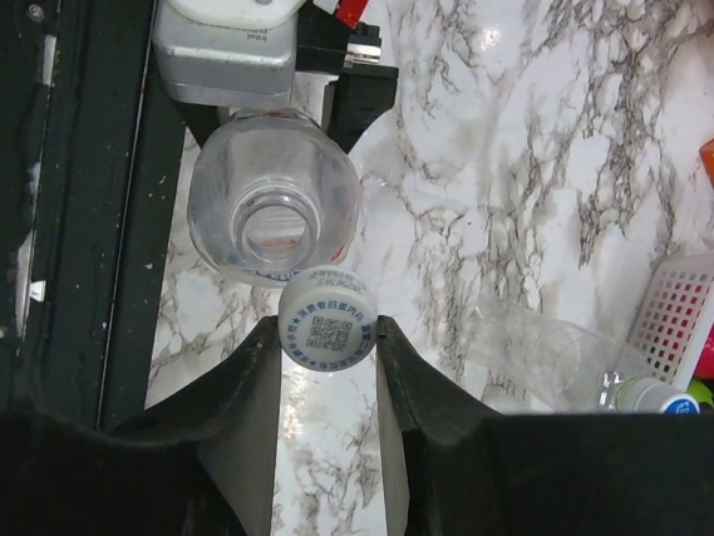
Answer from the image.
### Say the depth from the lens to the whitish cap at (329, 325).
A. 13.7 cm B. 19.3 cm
A. 13.7 cm

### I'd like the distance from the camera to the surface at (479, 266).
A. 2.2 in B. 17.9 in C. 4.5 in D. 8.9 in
B. 17.9 in

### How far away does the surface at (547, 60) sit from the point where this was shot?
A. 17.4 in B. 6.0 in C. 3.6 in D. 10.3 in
A. 17.4 in

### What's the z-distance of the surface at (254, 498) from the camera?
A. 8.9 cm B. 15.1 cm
A. 8.9 cm

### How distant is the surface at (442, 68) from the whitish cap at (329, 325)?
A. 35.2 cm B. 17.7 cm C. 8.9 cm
A. 35.2 cm

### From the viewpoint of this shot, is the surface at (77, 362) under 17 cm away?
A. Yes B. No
B. No

